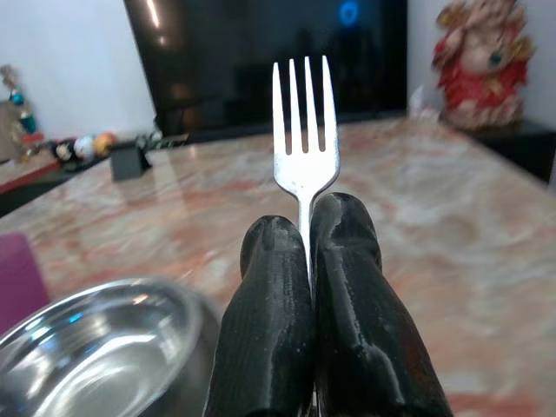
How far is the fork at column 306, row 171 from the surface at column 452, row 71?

52.6 inches.

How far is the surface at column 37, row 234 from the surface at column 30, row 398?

14.4 inches.

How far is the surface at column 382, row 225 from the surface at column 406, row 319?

13.6 inches.

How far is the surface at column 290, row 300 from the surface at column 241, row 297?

0.4 inches.

